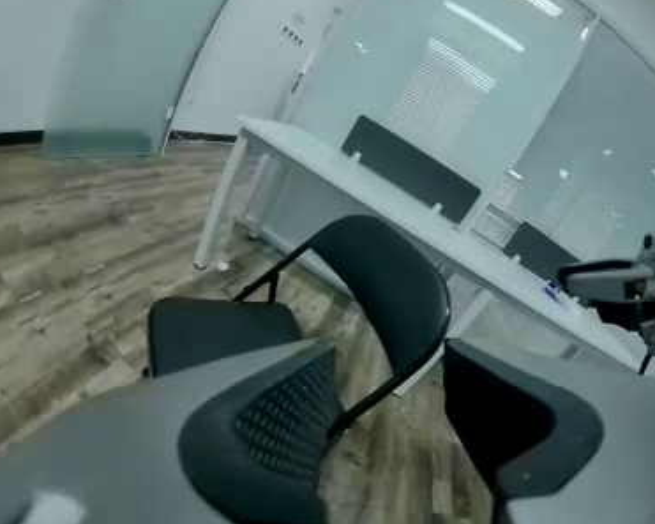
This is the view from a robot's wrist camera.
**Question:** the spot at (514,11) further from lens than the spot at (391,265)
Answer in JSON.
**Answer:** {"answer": true}

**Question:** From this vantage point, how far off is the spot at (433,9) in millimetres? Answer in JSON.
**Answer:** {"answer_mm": 961}

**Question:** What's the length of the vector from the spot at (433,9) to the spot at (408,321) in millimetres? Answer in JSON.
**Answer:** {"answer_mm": 1582}

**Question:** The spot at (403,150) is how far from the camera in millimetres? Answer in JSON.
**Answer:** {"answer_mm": 1279}

